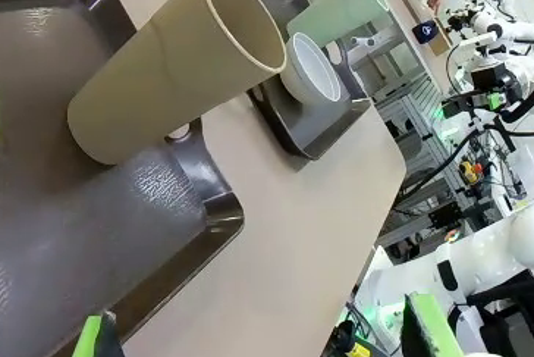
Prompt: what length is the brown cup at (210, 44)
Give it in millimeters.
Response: 172

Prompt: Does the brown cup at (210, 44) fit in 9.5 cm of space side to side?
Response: yes

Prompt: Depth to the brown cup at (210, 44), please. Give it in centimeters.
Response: 31.8

